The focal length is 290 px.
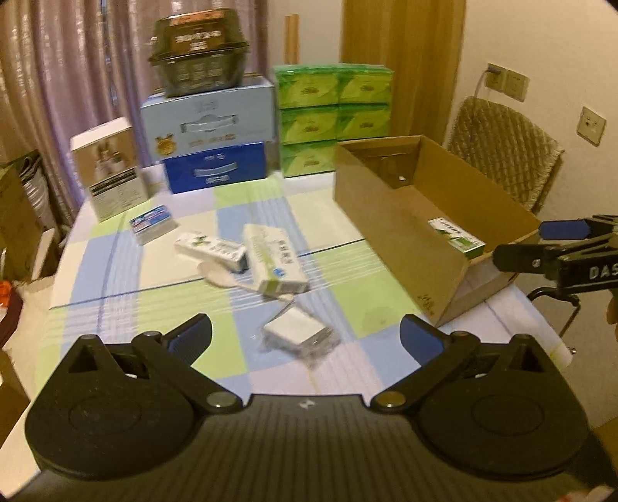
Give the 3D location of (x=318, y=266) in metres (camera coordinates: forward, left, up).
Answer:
(0.462, -0.015, -0.024)

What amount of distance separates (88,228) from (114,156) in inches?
6.91

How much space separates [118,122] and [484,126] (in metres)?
1.068

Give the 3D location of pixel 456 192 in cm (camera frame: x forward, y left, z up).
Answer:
(52.3, -29.9, 11.9)

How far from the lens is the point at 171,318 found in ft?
1.237

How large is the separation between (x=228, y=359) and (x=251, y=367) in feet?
0.107

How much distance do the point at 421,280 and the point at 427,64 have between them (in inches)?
33.27

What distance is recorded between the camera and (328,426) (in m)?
0.053

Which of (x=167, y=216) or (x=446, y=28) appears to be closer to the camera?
(x=167, y=216)

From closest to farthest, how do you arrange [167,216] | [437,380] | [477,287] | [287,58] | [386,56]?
[437,380] → [477,287] → [167,216] → [386,56] → [287,58]

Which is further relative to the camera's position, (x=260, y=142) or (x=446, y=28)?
(x=446, y=28)

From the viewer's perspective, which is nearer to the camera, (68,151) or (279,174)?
(279,174)

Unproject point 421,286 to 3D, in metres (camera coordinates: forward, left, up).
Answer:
(0.380, -0.157, -0.050)

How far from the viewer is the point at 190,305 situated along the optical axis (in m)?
0.397

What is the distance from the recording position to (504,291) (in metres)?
0.416

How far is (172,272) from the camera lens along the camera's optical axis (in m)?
0.439

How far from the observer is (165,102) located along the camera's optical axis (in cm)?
46.2

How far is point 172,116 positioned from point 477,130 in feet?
3.054

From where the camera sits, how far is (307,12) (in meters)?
0.766

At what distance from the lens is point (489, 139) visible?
78.2cm

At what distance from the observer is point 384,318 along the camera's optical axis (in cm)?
38.9

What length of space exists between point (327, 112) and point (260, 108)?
14.4 centimetres

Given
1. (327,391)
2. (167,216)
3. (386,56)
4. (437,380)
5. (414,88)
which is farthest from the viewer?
(414,88)
